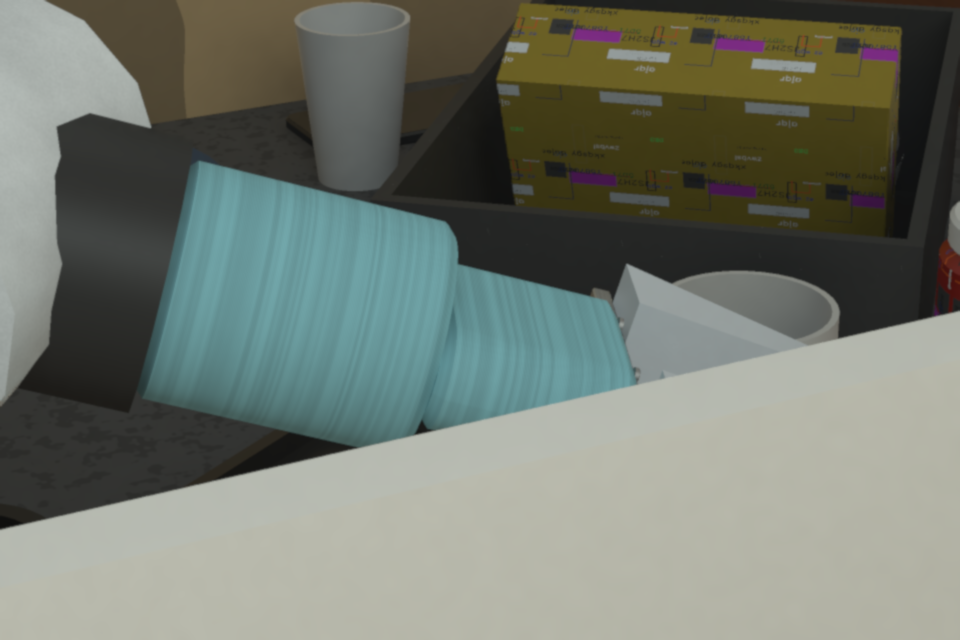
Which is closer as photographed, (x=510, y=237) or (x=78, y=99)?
(x=78, y=99)

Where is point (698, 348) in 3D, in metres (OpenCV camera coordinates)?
(0.067, 0.009, 0.676)

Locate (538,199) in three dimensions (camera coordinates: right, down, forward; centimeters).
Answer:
(3.2, -6.6, 120.1)

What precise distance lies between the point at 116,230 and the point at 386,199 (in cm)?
46.4

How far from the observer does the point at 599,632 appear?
17.77 inches

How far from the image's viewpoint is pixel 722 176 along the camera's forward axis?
1.156 meters

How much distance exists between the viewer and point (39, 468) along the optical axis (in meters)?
1.057

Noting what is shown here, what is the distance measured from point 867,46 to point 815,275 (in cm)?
17.2

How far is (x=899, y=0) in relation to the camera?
1.600 metres

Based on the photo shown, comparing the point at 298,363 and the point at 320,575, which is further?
the point at 298,363

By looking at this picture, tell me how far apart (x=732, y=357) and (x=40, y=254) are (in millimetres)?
222

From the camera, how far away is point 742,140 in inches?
44.56

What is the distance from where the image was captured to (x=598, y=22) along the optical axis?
115.7 centimetres

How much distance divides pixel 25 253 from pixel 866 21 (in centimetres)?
86.0

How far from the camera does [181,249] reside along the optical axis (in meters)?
0.596

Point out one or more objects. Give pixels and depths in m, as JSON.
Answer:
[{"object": "cup", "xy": [354, 89], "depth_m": 1.351}]

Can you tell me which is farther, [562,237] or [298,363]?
[562,237]

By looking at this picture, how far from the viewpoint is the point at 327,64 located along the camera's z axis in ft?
4.417
